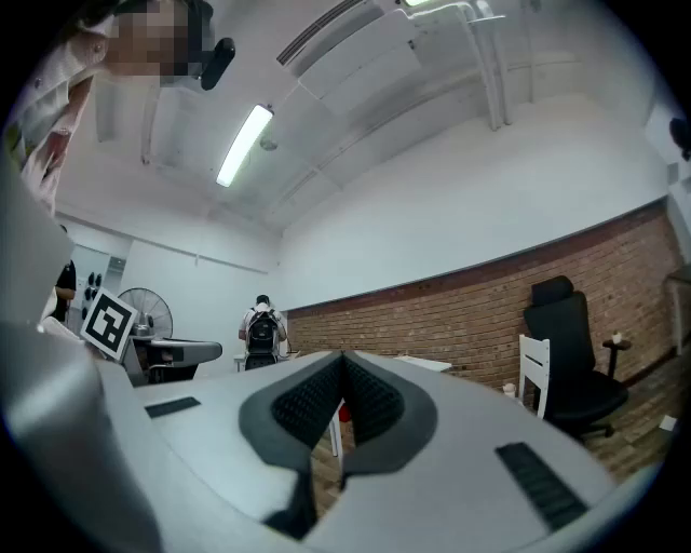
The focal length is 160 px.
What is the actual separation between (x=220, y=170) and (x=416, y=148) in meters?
2.433

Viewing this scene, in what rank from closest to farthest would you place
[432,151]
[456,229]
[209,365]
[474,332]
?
[474,332] < [456,229] < [432,151] < [209,365]

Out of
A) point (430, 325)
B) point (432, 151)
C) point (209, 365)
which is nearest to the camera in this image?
point (430, 325)

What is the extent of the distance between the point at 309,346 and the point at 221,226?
248.4 centimetres

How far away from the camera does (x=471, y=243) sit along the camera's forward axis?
1131 millimetres

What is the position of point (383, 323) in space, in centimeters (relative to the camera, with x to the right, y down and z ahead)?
(38.1, 51.0, 162.6)

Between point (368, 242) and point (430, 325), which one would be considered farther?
point (368, 242)

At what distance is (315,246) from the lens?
7.860 feet

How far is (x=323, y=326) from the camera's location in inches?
85.10

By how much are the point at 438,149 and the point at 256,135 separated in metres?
1.969

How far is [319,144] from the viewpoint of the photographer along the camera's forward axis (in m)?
1.727

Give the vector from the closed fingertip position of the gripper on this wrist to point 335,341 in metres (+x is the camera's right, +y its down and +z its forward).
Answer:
(-0.142, 0.804, 1.864)

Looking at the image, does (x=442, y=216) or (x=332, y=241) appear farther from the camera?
(x=332, y=241)

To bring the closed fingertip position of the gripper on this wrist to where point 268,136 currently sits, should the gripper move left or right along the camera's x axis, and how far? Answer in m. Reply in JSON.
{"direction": "left", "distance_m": 0.811}

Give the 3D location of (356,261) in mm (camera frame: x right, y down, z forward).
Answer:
(112, -141, 1845)

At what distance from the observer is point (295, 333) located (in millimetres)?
2535

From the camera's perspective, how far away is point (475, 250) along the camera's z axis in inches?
43.42

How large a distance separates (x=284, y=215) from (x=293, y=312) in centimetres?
178.1

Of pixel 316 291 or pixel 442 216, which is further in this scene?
pixel 316 291

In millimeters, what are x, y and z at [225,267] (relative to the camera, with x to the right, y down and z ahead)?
(-1964, -112, 2269)

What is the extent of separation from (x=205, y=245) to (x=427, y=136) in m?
3.477

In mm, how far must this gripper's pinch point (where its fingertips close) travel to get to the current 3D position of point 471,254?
1443

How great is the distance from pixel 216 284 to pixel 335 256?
188.4 centimetres

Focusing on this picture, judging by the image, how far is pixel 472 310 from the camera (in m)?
1.134

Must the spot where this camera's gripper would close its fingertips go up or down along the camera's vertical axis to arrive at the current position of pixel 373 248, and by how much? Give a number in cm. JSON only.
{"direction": "up", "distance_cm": 32.8}

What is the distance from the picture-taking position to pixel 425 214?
1425 millimetres

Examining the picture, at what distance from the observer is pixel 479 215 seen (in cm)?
110.7
